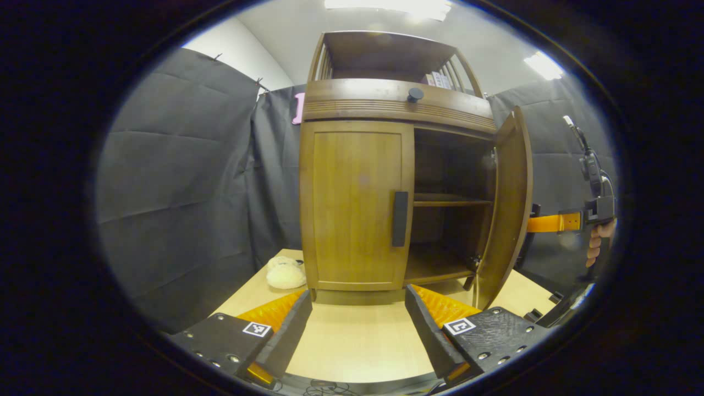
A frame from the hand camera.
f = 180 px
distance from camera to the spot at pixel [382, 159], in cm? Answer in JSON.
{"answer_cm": 42.0}
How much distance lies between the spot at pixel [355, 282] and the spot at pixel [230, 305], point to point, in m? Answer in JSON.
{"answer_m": 0.450}
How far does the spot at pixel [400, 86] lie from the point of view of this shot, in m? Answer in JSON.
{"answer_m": 0.380}
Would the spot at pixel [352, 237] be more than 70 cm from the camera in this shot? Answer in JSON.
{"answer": false}
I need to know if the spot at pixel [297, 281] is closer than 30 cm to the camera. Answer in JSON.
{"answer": false}
